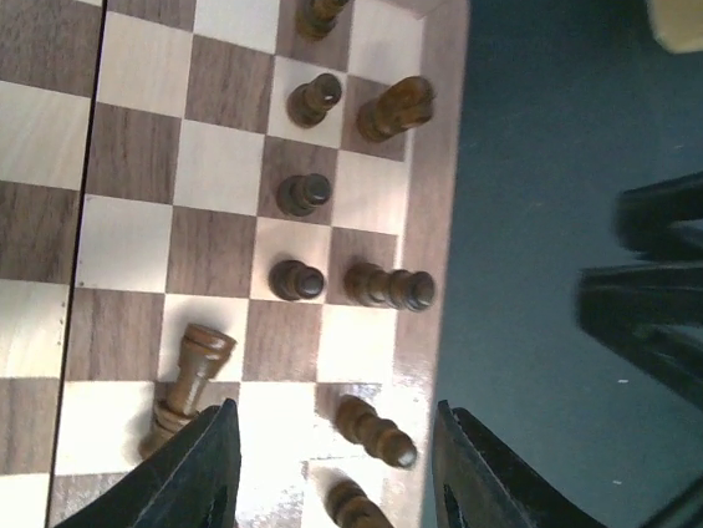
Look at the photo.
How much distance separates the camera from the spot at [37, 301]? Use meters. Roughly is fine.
About 0.15 meters from the camera.
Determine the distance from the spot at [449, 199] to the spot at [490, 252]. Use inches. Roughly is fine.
Roughly 2 inches in a straight line.
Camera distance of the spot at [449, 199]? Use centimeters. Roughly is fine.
Estimated at 22 centimeters.
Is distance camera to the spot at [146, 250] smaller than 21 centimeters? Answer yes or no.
Yes.
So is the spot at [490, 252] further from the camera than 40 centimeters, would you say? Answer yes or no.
No.
